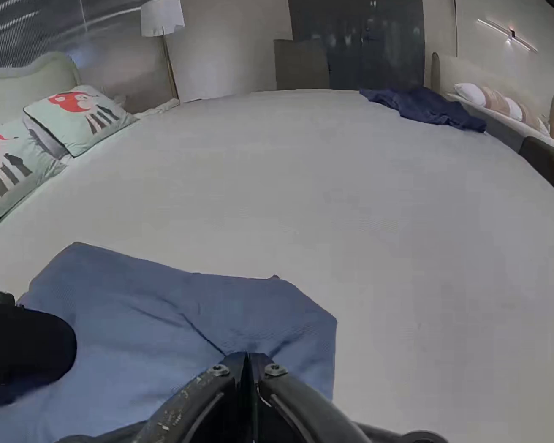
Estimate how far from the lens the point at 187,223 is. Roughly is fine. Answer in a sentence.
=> Looking through the camera, the point at 187,223 is about 23 cm away.
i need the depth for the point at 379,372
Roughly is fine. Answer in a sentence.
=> The depth at the point at 379,372 is 11 cm.
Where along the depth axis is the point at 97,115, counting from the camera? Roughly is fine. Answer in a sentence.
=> The distance from the camera to the point at 97,115 is 77 cm.
